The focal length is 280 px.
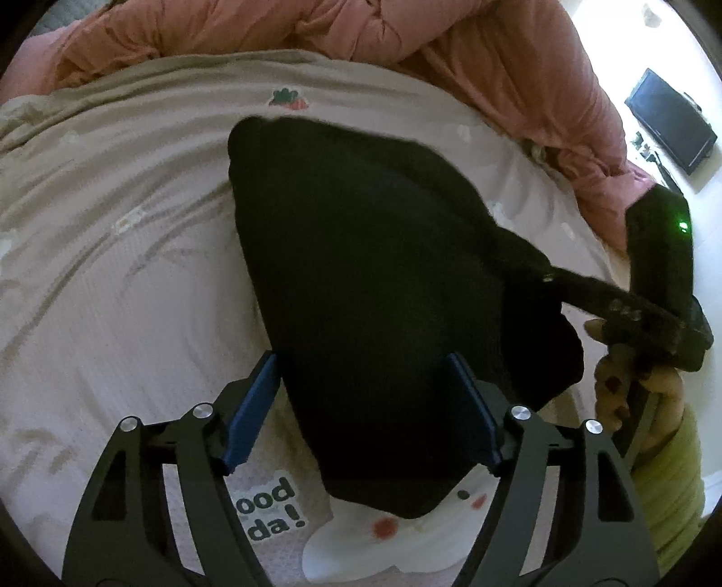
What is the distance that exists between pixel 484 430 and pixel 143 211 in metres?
0.254

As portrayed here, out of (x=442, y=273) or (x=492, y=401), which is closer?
(x=492, y=401)

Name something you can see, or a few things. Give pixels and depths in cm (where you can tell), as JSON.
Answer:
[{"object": "black garment", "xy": [361, 280], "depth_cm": 11.5}, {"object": "bedsheet", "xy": [113, 271]}]

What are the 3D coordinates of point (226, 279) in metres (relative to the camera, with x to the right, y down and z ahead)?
(-0.086, -0.006, 0.164)

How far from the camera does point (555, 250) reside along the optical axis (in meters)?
0.318

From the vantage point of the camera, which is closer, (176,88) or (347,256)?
(347,256)

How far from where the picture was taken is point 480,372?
116 mm

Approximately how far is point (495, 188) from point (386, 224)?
0.932 feet

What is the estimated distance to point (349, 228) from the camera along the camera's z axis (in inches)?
5.08

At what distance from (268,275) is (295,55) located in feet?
1.297

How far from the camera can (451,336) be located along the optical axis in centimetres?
11.5

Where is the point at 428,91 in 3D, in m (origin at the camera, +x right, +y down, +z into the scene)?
(0.120, -0.348, 0.392)

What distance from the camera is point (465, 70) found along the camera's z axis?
15.36 inches

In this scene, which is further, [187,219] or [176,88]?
[176,88]

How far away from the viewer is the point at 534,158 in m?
0.465

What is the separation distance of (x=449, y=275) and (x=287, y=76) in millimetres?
372

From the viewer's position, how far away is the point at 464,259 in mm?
145

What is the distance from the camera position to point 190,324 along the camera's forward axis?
14.2cm
